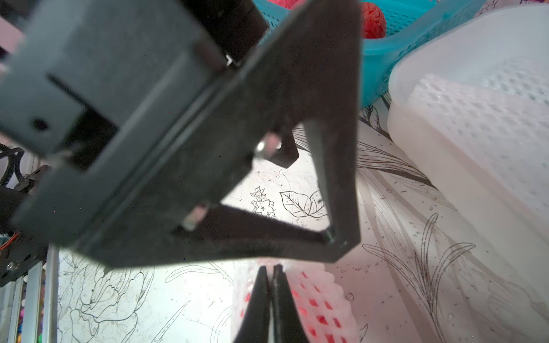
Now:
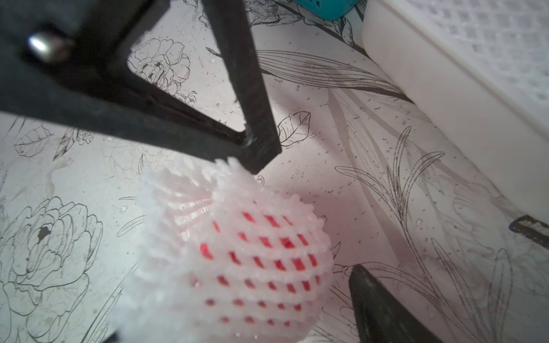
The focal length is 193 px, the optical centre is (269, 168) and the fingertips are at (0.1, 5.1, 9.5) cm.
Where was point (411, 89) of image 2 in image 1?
[437, 181]
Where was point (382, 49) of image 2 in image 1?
[406, 142]
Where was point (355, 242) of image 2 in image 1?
[382, 327]
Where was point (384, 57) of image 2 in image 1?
[410, 149]
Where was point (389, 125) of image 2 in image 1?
[416, 209]
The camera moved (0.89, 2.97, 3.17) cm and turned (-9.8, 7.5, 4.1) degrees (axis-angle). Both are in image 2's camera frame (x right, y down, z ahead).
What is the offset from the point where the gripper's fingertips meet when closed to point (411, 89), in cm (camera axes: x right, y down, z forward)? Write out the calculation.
Same point in image 1: (437, 181)
Lens distortion: small, but non-square pixels can throw off triangulation
Estimated depth: about 15.9 cm
Right of the camera: about 11.7 cm
Down from the camera: about -6.1 cm
From the fingertips = (right, down, depth) - fingertips = (11.7, -6.1, 15.9) - (0.1, 5.1, 9.5) = (11.6, -11.2, 6.4) cm
Is that point where the fingertips would close? no
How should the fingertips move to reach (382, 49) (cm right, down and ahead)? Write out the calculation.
Same point in image 1: (406, 142)
Lens distortion: small, but non-square pixels can throw off triangulation
Estimated depth: about 16.6 cm
Right of the camera: about 9.7 cm
Down from the camera: about -9.5 cm
From the fingertips = (right, down, depth) - fingertips = (9.7, -9.5, 16.6) - (0.1, 5.1, 9.5) = (9.6, -14.6, 7.1) cm
Is that point where the fingertips would close? no
